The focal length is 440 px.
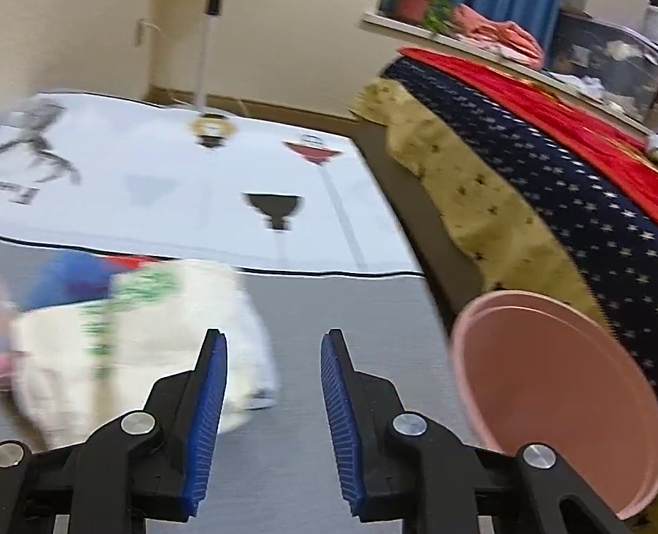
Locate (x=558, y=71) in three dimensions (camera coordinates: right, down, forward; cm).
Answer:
(140.7, -111.7, 215.4)

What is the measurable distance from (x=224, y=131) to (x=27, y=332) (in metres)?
0.41

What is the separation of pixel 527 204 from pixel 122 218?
0.50 metres

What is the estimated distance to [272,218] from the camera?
0.40 meters

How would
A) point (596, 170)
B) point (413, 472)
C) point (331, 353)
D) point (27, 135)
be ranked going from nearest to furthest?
1. point (413, 472)
2. point (331, 353)
3. point (27, 135)
4. point (596, 170)

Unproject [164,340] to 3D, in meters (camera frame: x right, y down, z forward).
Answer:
(-0.074, 0.035, 0.189)

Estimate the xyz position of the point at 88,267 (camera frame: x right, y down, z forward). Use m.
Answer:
(-0.136, 0.002, 0.222)

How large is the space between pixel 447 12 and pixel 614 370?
1899 mm

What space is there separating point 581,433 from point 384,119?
0.87 meters

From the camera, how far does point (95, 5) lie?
66.3 centimetres

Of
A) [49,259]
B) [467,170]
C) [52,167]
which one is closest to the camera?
[49,259]

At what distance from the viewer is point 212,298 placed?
0.687 feet

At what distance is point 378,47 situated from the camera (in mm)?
1506

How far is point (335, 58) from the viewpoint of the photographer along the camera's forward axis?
59.06 inches

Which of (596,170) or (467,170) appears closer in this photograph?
(596,170)

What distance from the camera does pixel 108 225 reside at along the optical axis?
32.9 cm

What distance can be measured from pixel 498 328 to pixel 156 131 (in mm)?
453

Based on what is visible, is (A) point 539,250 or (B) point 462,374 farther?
(A) point 539,250

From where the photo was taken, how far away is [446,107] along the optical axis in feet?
2.60

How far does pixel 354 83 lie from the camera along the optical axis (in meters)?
1.58

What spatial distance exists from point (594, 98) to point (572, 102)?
0.557 feet

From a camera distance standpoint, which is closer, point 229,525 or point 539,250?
point 229,525

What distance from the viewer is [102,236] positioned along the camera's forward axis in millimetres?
316
